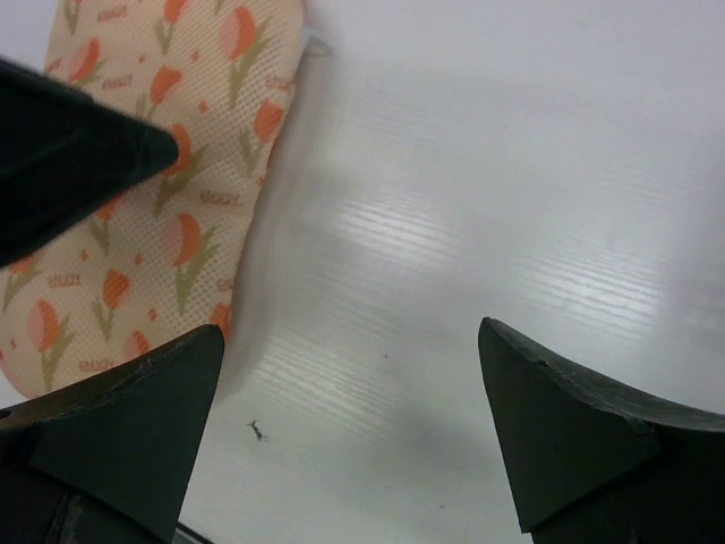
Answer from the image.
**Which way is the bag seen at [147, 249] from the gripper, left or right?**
Left

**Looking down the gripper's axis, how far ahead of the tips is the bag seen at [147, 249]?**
Around 8.7 cm

